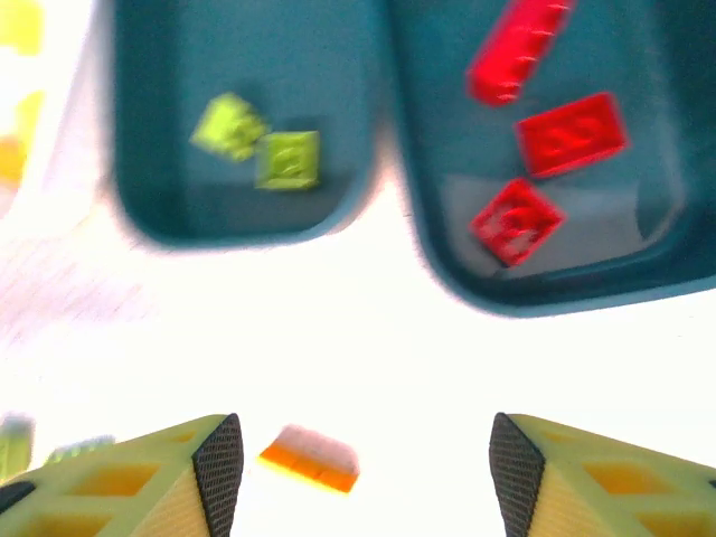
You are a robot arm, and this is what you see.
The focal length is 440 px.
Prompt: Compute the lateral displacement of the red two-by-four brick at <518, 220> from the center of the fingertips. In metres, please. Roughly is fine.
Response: Around 0.08 m to the right.

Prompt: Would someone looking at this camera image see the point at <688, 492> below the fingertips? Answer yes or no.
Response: Yes.

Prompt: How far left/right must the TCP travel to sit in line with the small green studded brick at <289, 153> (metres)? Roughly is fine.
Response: Probably 0.05 m to the left.

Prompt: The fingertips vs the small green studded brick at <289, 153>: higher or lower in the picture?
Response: In the picture, the fingertips appear lower than the small green studded brick at <289, 153>.

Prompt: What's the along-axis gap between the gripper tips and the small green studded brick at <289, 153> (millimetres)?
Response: I'd say 213 mm.

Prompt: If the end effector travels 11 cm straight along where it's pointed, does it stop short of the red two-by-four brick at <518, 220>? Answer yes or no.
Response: Yes.

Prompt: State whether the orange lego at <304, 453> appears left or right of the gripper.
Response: Easy: left.

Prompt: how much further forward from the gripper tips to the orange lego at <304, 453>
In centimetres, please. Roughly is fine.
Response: That'd be 14 cm.

